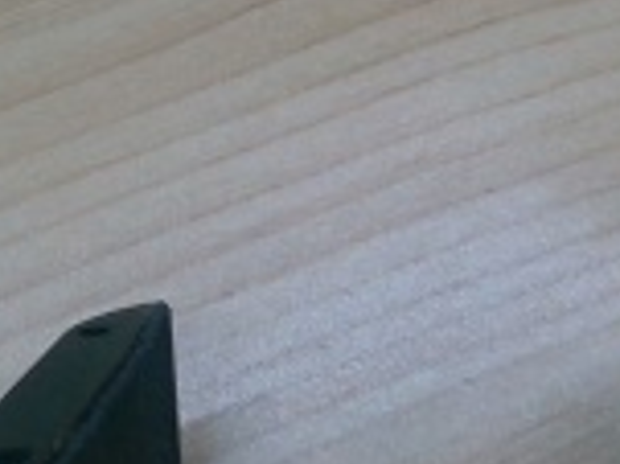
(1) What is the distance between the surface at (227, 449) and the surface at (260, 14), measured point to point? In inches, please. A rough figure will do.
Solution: around 3in
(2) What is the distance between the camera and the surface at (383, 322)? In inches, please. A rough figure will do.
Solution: around 5in
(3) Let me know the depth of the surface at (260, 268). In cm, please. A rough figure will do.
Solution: around 12cm
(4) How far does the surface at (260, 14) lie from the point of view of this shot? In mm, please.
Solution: around 147mm
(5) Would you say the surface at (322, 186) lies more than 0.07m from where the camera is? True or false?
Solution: true
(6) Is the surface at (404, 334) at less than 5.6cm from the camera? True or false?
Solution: false
